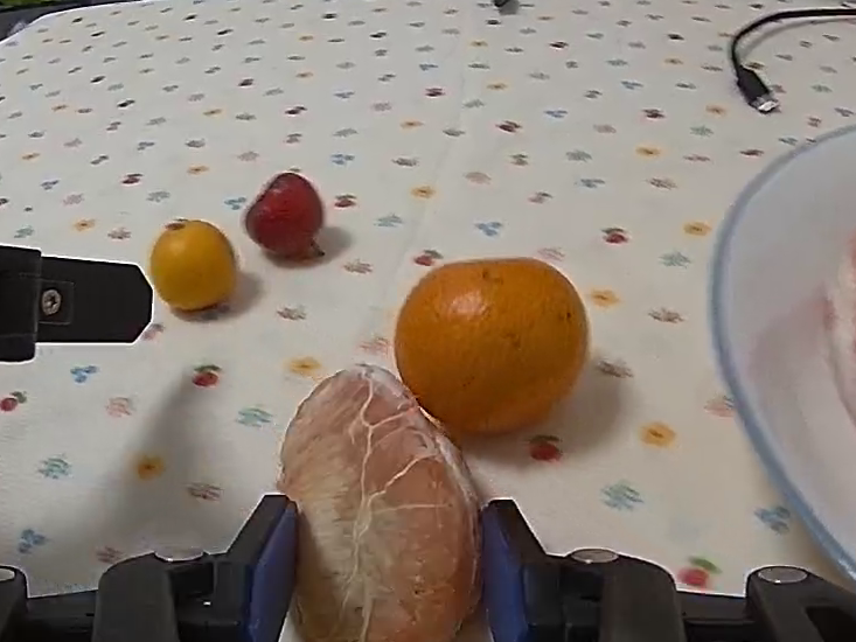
### If you were moving the small red fruit at (287, 215) instead, would you move it left or right, as the camera sees it, to put it dead centre?
Right.

### If the arm must approach the large orange mandarin at (488, 335) from the side without crossing over the small red fruit at (287, 215) in the image, should it come from the right or left?
Right.

